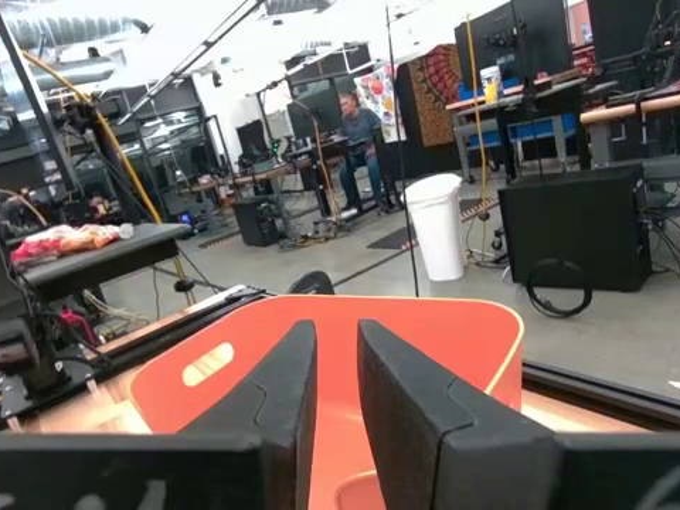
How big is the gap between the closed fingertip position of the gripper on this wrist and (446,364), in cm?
27.2

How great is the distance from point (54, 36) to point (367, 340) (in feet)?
16.363

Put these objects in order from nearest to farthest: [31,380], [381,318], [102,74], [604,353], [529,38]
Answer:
[381,318]
[31,380]
[604,353]
[529,38]
[102,74]

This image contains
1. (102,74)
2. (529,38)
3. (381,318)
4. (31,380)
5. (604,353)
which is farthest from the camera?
(102,74)

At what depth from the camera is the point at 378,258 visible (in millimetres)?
3415

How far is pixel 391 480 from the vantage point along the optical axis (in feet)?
0.270

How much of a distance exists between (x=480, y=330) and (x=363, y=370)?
26.1 centimetres

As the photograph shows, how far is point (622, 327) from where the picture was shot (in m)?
1.918

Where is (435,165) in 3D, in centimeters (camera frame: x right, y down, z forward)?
(80.0, -76.6, 401.1)

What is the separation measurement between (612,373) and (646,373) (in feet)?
0.316

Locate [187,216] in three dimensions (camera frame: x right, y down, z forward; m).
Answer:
(-1.785, -0.455, 5.227)

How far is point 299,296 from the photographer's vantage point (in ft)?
1.471

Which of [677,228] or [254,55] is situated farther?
[254,55]

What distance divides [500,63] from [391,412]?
3.330 m

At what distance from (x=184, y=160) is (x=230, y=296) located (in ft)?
15.592

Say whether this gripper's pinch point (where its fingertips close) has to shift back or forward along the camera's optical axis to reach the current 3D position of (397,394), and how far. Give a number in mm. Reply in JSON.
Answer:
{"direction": "back", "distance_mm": 32}

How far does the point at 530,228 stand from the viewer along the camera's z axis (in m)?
2.341

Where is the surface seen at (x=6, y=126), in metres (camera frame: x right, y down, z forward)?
(-3.369, -1.299, 4.311)

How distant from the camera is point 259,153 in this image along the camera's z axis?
485.6 centimetres

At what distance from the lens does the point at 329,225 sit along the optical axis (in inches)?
175.09

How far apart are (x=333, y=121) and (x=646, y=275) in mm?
2969

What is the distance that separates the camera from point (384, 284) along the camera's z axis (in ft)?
9.706

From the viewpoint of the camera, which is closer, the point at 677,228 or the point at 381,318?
the point at 381,318

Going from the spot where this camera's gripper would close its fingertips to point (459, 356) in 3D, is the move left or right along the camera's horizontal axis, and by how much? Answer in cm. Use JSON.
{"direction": "right", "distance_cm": 8.9}

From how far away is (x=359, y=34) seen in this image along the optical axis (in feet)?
16.201

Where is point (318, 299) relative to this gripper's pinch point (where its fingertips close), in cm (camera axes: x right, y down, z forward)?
(-2.2, 2.3, 32.7)

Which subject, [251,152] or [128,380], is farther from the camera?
[251,152]
